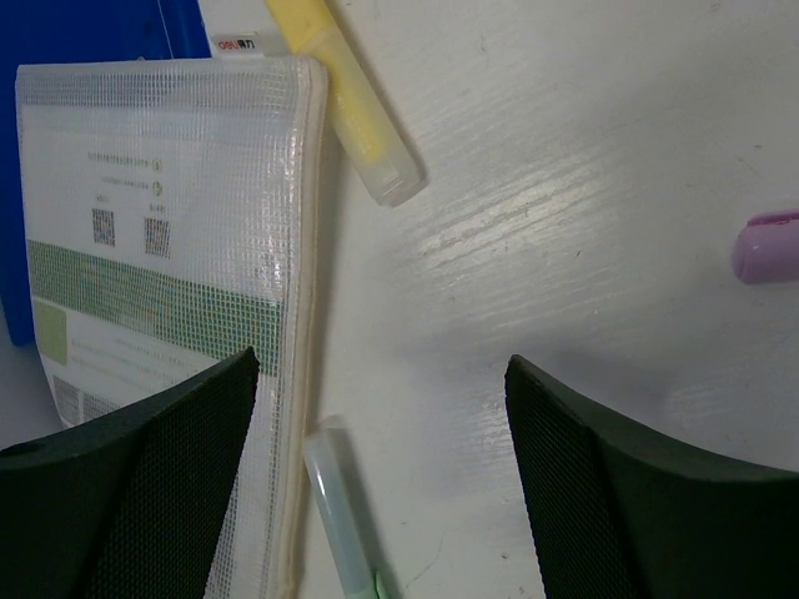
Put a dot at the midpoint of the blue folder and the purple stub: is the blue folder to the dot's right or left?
Left
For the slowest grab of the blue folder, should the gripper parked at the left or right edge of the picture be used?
Right
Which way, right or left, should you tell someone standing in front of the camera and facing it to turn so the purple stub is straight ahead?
Left
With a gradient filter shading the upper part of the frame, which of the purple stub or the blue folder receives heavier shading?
The blue folder
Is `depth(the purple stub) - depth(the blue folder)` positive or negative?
Negative
